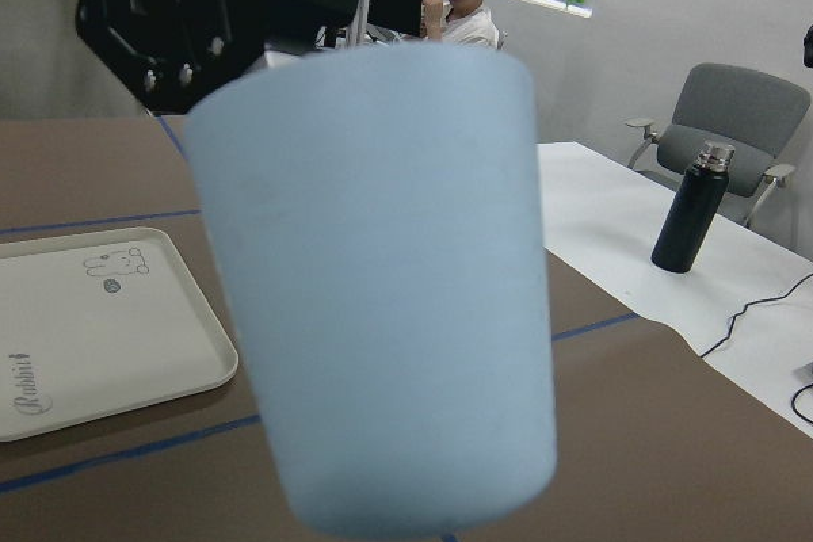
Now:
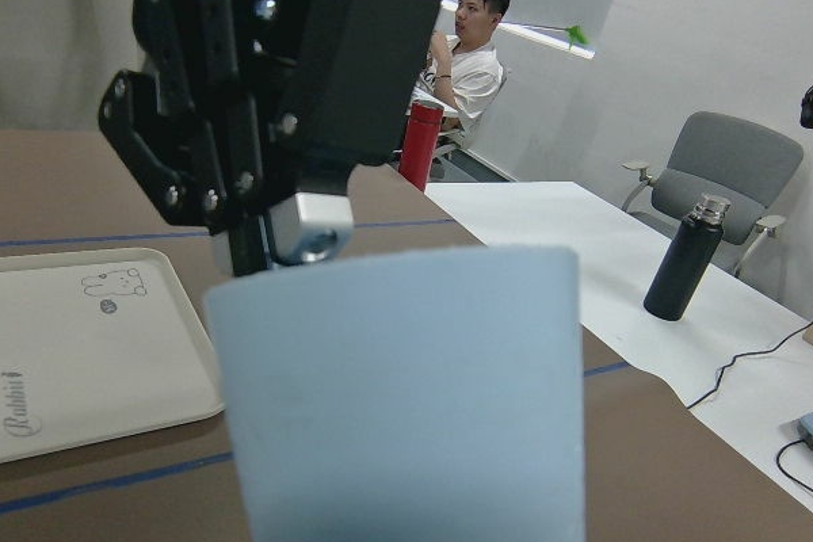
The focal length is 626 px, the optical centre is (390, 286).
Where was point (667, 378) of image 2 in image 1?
[676, 327]
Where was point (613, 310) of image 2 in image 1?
[620, 266]
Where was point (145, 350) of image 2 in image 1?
[151, 326]
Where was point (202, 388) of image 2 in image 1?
[209, 358]
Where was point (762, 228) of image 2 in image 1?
[771, 178]
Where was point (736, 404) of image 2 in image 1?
[748, 351]
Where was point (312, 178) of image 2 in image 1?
moved
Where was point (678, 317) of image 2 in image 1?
[687, 269]
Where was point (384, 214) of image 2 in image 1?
hidden
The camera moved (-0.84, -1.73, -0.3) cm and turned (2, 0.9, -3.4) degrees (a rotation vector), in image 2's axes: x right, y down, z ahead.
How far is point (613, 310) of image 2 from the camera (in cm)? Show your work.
Match in image 1: (620, 266)
Lens distortion: small
Without the rotation = (620, 266) rotated by (-2, -0.9, 3.4) degrees = (609, 301)
Disparity in y = 301 - 310 = -9 px, too small to triangulate
Depth by eye ≈ 111.8 cm
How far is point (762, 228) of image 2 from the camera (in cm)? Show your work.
Match in image 1: (771, 178)
Lens distortion: small
Without the rotation = (771, 178) rotated by (-2, -0.9, 3.4) degrees = (761, 223)
Disparity in y = 223 - 228 = -5 px, too small to triangulate
Depth by eye ≈ 223.9 cm
